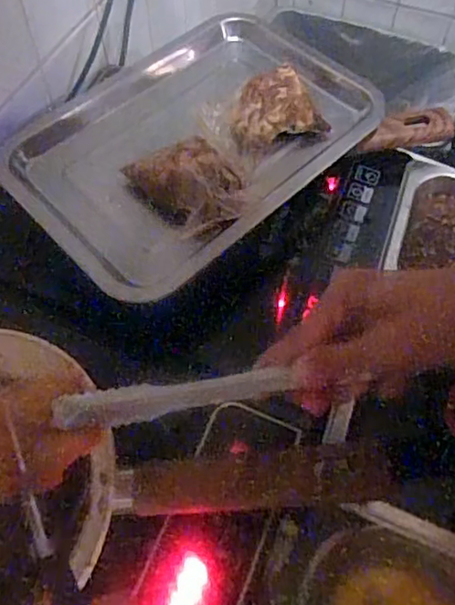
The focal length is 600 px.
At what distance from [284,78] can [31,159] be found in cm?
23.1

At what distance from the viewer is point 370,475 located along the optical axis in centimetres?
46.1

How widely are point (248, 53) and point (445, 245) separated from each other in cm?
26.5

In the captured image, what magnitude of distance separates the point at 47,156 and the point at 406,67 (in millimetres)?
818

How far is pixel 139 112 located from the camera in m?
0.541

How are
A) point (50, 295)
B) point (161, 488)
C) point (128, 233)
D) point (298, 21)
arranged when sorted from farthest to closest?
point (298, 21), point (50, 295), point (128, 233), point (161, 488)

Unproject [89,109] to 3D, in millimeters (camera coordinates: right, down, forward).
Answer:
(-128, -180, 532)

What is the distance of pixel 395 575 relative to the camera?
463 mm

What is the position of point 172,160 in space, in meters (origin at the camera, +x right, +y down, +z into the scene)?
(-0.044, -0.116, 0.470)

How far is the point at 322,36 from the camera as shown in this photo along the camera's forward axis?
109.2 centimetres

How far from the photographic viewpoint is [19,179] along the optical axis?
1.582 ft

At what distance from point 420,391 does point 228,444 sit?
155 millimetres

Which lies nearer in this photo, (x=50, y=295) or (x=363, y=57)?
(x=50, y=295)

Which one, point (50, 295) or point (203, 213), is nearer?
point (203, 213)

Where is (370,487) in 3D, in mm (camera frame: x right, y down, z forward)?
(101, 127, 458)

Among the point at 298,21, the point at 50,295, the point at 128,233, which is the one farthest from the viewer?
the point at 298,21

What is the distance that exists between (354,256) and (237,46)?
24.5 cm

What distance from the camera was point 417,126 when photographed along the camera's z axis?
0.539 metres

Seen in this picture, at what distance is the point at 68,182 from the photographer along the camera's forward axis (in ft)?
1.626

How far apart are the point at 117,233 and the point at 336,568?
0.289 metres

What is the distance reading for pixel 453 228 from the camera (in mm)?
547

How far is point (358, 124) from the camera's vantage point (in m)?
0.519

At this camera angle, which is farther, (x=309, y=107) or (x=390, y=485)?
(x=309, y=107)
